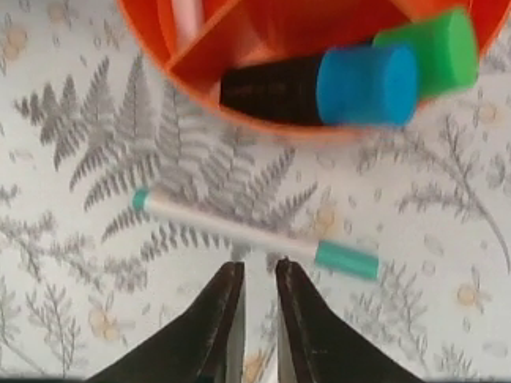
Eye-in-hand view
<question>Suppose the gripper picks items starting from the bottom of the frame and working up. Which of the teal-capped felt-tip or the blue cap at column 368, row 84 does it pick second?
A) the teal-capped felt-tip
B) the blue cap</question>
<answer>B</answer>
<question>To grab the green cap at column 439, row 48, should the gripper head left or right in the camera's view?
A) right
B) left</question>
<answer>A</answer>
<question>If the camera fired its flash, would the green cap at column 439, row 48 catch more of that light than the teal-capped felt-tip?
A) yes
B) no</question>
<answer>A</answer>
<question>Which direction in the picture, left or right, would the green cap at column 439, row 48 travel if it were pushed directly away from the gripper?
A) right
B) left</question>
<answer>A</answer>
<question>For someone standing across from the camera and looking straight back at it, is the blue cap at column 368, row 84 to the left or right of the teal-capped felt-tip?
A) right
B) left</question>
<answer>B</answer>
<question>After swapping the positions of the teal-capped felt-tip and the blue cap at column 368, row 84 in an editor, which side of the blue cap at column 368, row 84 is the teal-capped felt-tip on, left or right?
A) right
B) left</question>
<answer>A</answer>
